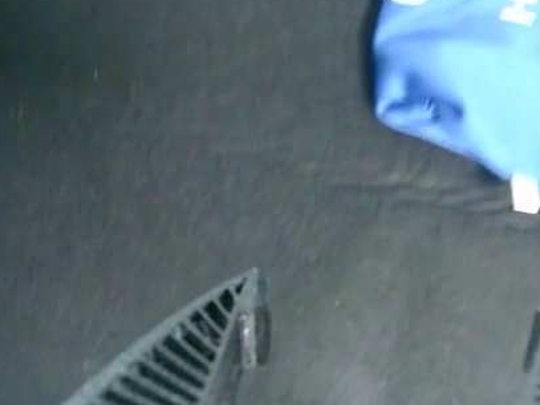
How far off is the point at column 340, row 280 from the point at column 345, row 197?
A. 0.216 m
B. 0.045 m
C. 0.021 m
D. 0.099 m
B.
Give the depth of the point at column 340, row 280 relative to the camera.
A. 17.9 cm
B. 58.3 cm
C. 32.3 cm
C.
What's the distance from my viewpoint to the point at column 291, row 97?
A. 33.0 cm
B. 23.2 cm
A.
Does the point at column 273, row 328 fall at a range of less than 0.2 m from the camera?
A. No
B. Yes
A.
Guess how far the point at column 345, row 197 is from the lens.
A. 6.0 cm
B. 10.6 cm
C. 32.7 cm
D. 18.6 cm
C.
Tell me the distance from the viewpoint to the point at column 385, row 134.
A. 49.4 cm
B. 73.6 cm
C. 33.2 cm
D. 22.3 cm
C.
